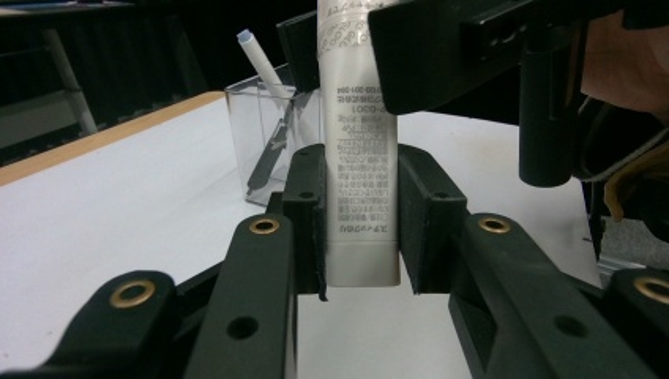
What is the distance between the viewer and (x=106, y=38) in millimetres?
1922

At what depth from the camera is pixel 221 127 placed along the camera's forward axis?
464 mm

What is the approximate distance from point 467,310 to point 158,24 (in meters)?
2.596

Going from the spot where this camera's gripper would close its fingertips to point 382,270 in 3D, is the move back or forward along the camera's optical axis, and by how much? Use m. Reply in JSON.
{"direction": "back", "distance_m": 0.020}

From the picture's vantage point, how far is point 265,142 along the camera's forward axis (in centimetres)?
26.5

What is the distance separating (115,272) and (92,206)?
10.4cm

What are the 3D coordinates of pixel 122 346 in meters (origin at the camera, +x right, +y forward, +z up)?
(-0.028, 0.046, -0.021)

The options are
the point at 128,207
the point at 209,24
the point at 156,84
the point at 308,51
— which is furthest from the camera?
the point at 156,84

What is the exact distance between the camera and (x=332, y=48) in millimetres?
84

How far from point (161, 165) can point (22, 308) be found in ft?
0.617

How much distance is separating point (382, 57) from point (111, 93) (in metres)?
2.421

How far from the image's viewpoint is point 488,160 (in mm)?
369

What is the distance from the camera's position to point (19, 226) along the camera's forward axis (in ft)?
0.927

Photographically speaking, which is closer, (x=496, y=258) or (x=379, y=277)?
(x=496, y=258)

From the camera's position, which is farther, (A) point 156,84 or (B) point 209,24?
(A) point 156,84

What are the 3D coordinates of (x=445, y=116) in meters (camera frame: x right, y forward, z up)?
(0.156, 0.481, 0.104)

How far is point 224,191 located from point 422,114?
0.300m

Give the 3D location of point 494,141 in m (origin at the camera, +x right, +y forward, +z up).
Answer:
(0.191, 0.408, 0.058)

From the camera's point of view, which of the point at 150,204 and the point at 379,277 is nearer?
the point at 379,277

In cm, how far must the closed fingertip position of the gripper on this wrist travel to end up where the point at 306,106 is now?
15.9

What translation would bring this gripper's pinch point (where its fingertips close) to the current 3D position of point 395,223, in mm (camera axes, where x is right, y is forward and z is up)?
(6, -21, -7)

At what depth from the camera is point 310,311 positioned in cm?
20.9

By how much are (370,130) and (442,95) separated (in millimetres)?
19

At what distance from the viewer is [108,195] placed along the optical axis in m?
0.322

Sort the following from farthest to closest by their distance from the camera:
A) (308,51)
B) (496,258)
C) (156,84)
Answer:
1. (156,84)
2. (308,51)
3. (496,258)

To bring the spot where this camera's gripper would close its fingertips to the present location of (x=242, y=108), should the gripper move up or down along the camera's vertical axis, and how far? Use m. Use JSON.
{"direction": "up", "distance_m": 0.063}

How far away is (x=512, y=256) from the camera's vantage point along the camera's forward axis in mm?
63
